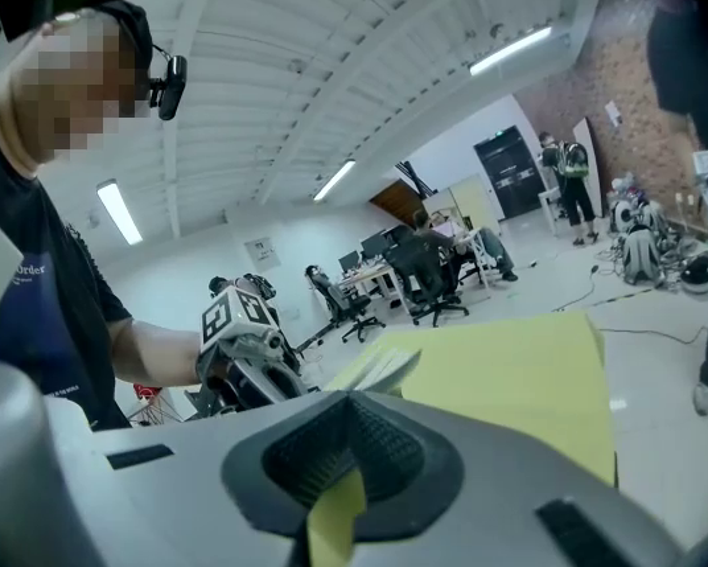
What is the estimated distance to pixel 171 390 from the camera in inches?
79.65

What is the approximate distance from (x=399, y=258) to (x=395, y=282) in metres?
0.849

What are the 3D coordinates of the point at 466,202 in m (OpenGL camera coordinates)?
(3.190, 2.312, -5.112)

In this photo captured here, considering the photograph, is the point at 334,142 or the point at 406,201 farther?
the point at 406,201

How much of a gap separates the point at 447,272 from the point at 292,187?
3483 mm

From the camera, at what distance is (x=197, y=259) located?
2830 mm

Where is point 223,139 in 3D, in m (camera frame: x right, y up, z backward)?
(-1.483, 1.707, -1.808)

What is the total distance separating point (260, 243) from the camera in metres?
3.550

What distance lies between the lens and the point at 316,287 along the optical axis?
9.503ft

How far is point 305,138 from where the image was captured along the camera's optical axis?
7.641 ft

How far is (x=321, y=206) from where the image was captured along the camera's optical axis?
15.808 feet

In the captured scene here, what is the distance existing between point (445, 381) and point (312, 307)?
147.22 inches

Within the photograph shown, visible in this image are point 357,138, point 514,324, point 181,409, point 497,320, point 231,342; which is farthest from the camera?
point 357,138

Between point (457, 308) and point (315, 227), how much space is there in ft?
11.649

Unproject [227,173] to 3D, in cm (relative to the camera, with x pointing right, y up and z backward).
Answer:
(-180.8, 162.7, -243.4)

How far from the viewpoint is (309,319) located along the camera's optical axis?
3.844 m

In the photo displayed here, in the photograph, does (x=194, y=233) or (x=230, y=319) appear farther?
(x=194, y=233)

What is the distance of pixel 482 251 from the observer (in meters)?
2.276

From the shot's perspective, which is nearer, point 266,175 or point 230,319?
point 230,319

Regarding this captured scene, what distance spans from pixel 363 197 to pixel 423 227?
3.645m

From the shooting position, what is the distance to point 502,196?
599.3cm

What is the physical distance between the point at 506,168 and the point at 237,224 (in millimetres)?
8193

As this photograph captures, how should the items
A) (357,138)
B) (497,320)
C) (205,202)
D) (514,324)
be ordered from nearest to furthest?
(514,324) → (497,320) → (205,202) → (357,138)
